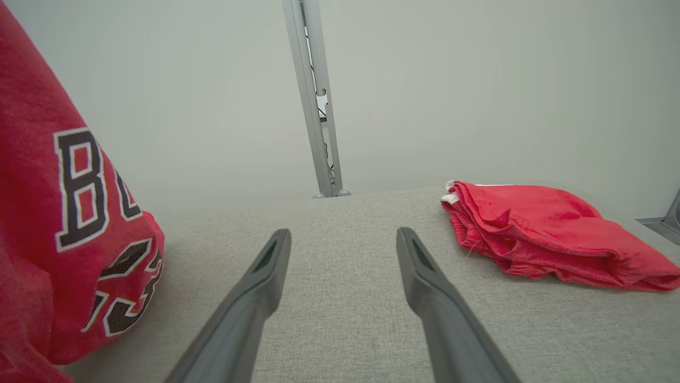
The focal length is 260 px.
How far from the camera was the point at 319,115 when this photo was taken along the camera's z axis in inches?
25.17

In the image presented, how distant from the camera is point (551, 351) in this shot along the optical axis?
17.0 centimetres

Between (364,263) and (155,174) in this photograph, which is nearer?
(364,263)

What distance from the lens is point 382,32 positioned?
0.546 meters

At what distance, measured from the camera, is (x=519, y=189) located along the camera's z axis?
298 mm

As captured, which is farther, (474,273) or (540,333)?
(474,273)

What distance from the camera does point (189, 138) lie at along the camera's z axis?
0.666 m

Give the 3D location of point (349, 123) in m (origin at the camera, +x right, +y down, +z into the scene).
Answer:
(0.025, -0.215, 0.644)

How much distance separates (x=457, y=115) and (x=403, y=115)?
0.414 ft

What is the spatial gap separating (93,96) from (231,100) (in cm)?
34.6

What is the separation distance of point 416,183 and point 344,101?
0.924 ft

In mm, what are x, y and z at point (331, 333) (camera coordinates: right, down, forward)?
(-6, 92, 198)

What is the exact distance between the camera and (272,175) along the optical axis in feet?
2.327

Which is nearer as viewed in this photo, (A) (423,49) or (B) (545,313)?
(B) (545,313)

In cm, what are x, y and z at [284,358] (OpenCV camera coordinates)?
(-3.9, 10.4, 18.5)

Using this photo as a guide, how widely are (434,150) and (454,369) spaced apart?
67.1 centimetres

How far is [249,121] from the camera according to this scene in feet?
2.102

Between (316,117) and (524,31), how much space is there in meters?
0.477

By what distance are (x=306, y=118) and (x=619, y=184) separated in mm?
856

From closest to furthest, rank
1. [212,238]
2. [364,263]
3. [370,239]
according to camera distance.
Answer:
[364,263]
[370,239]
[212,238]

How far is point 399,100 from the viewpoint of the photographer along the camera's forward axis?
611 millimetres

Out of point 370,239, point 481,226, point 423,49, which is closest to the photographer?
point 481,226

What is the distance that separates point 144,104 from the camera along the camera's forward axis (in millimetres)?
627
